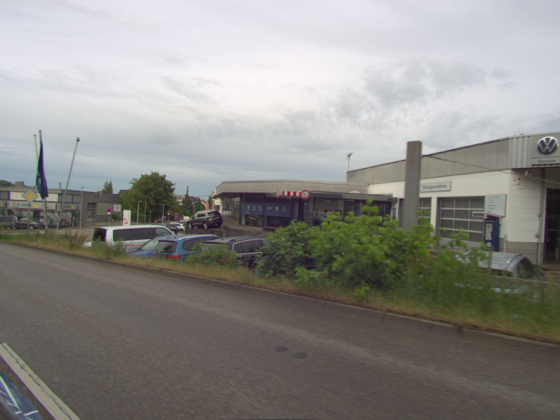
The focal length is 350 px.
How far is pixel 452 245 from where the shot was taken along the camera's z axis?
602 cm

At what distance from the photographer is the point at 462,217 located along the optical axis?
735 inches

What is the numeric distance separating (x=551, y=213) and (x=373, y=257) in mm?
14955

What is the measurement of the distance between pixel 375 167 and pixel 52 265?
22829 millimetres

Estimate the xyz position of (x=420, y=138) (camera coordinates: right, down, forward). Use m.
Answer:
(2.67, -1.33, 6.62)

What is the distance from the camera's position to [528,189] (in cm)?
1583

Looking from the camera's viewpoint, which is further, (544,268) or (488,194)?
(488,194)

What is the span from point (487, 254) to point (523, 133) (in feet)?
40.5

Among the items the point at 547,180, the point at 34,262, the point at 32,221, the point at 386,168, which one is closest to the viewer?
the point at 34,262

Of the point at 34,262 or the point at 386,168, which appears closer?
the point at 34,262

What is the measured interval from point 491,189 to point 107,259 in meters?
16.6

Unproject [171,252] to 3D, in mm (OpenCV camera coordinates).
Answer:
(-3440, 1306, 11068)

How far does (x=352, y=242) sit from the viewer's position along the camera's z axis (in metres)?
6.26

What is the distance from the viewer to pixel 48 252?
13988mm

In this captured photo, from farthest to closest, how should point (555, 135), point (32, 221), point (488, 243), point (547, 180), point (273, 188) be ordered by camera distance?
point (32, 221) > point (273, 188) > point (547, 180) > point (555, 135) > point (488, 243)

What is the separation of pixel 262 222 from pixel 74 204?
139 ft

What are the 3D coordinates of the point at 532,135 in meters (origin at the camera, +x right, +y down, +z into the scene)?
(10.80, -3.11, 14.96)

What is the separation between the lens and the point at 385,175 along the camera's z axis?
2593 cm

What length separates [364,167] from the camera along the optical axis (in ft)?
95.8

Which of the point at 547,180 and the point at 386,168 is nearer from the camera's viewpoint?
the point at 547,180

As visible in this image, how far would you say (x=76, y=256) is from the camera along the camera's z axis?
12372 mm

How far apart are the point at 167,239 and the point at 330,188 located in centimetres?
1699

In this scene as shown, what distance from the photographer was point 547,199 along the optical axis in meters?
16.1
